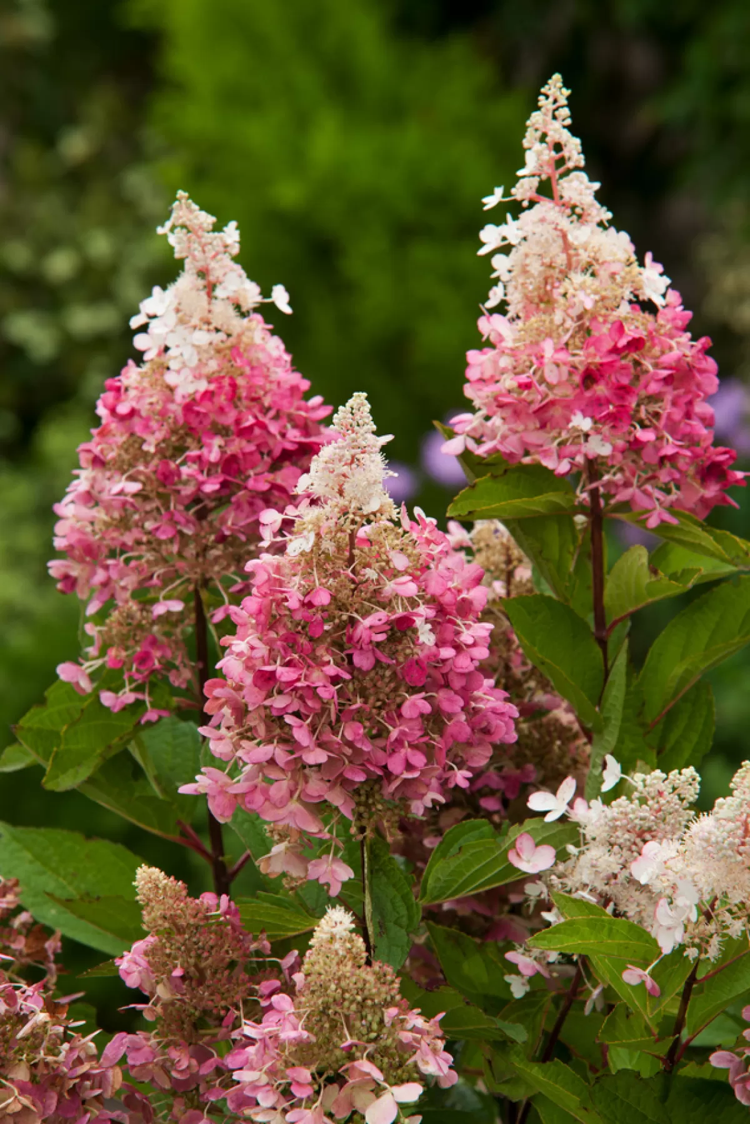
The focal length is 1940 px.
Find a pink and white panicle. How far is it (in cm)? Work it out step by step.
Position in the image: (180, 462)
Edges: (112, 705), (234, 223)
Span in pixels = sqrt((234 - 112)^2 + (705 - 223)^2) = 497 px
Actual span ≈ 24.7 cm
Distance from the camera = focal length * actual span / span in pixels = 1940 * 24.7 / 497 = 96.4 cm
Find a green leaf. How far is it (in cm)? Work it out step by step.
Position in the image: (609, 721)
Edges: (589, 799), (626, 641)
Span in pixels = sqrt((626 - 589)^2 + (799 - 641)^2) = 162 px
Actual span ≈ 7.8 cm
Distance from the camera = focal length * actual span / span in pixels = 1940 * 7.8 / 162 = 93.4 cm
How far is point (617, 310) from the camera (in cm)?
92.7
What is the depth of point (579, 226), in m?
0.94
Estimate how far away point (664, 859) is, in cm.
79.4
